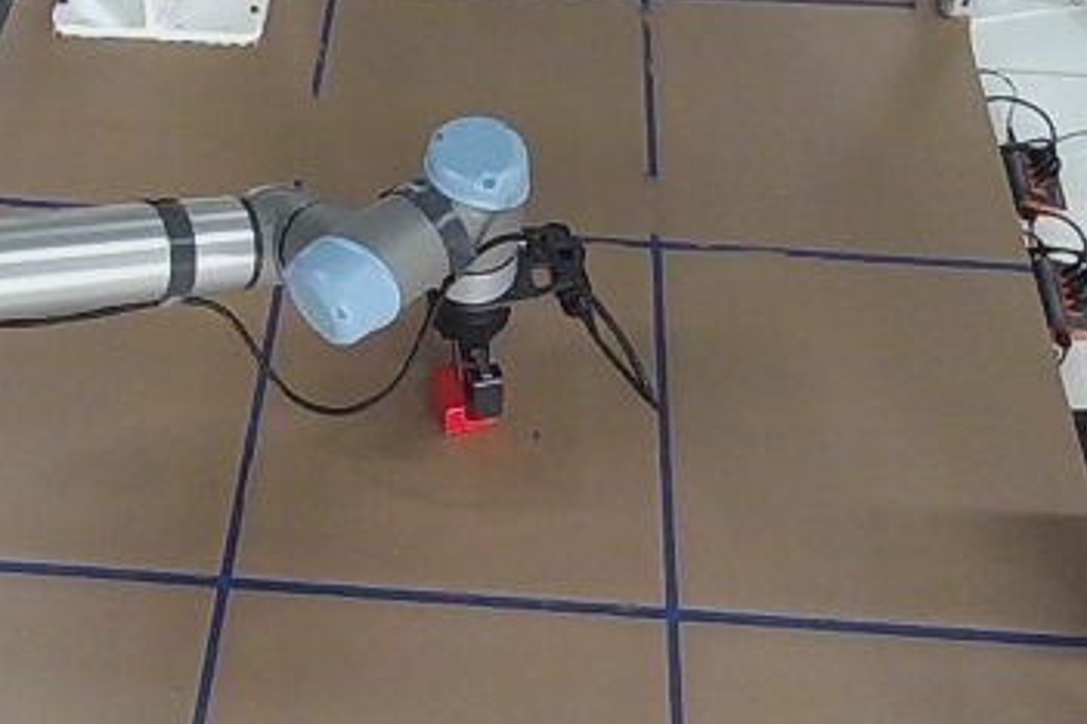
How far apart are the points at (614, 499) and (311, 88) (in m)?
0.614
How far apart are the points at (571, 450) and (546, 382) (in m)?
0.080
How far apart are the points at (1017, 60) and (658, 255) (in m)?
0.687
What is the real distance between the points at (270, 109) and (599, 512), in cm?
61.1
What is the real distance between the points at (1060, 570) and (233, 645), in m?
0.740
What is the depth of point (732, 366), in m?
1.152
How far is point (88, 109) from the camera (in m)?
1.351
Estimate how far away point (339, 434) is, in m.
1.109
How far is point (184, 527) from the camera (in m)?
1.054
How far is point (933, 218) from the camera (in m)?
1.261
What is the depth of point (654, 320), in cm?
118.6
